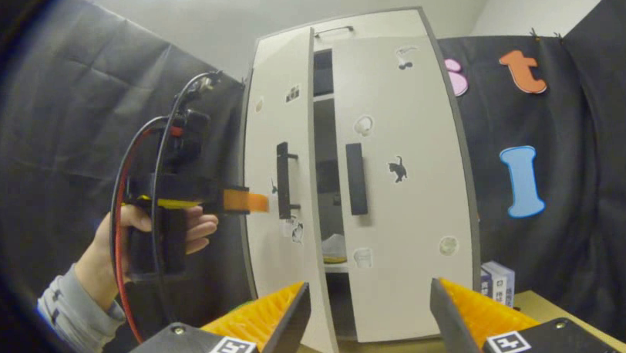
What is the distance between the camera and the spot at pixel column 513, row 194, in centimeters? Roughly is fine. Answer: 71 centimeters
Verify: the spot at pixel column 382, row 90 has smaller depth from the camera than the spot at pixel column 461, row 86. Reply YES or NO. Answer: YES
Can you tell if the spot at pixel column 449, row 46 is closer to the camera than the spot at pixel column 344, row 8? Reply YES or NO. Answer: YES
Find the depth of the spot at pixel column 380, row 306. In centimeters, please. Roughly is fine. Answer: 42 centimeters
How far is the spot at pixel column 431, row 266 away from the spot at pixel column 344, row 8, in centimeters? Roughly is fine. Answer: 205 centimeters
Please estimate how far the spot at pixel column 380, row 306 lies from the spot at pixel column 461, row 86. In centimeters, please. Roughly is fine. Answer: 97 centimeters
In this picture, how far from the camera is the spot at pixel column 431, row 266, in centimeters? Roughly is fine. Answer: 41 centimeters
